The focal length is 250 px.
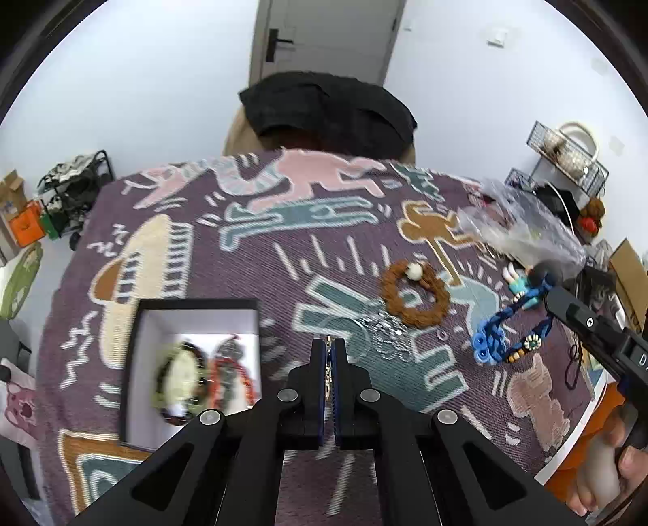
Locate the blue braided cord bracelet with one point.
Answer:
(502, 328)

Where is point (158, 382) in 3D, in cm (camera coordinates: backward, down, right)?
(-16.5, 8.7, -14.3)

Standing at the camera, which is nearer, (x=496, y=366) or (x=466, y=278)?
(x=496, y=366)

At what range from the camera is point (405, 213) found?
15.41 inches

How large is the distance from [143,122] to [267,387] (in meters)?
1.744

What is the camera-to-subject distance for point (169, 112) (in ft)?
3.414

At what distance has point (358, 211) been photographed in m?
0.370

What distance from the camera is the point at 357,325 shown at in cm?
24.7

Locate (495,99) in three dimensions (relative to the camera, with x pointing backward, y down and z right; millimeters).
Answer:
(-628, -742, 689)

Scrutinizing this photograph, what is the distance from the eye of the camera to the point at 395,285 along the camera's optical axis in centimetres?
26.7

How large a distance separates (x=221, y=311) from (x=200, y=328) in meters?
0.036

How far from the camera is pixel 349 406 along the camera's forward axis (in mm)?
76

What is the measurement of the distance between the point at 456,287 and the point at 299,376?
0.932ft

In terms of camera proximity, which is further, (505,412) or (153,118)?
(153,118)

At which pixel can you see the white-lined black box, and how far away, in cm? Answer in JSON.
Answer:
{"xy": [195, 320], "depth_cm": 18.6}

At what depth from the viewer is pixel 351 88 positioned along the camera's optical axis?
53.0cm

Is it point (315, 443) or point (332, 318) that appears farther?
point (332, 318)

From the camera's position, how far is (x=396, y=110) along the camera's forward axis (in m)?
0.554

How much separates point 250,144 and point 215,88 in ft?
3.593
